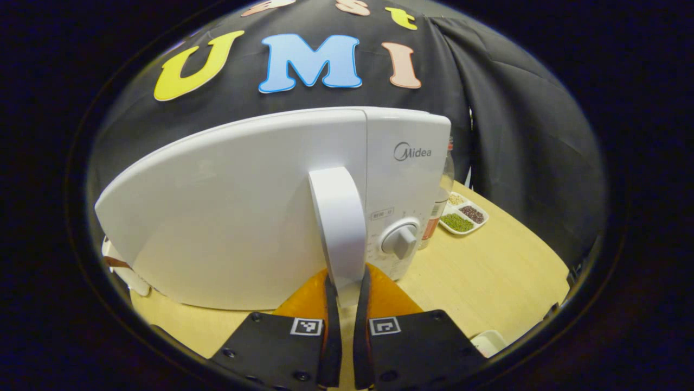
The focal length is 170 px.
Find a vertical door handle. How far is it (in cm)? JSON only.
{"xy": [336, 217], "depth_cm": 8.4}
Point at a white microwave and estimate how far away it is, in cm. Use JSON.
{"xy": [244, 217], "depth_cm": 9.5}
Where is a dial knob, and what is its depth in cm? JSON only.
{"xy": [400, 240], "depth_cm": 14.8}
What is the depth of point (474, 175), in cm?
75.9
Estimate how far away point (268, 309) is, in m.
0.172
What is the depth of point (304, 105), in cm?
49.0
